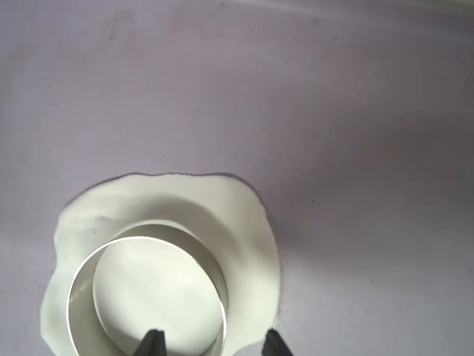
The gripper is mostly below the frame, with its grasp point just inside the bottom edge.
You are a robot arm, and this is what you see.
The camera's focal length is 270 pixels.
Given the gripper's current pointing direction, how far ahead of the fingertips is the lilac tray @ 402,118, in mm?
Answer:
Roughly 79 mm ahead of the tips.
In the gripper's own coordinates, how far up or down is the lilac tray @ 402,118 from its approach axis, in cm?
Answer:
Go 5.5 cm up.
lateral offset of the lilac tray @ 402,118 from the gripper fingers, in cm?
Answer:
Close to 9.8 cm to the right.
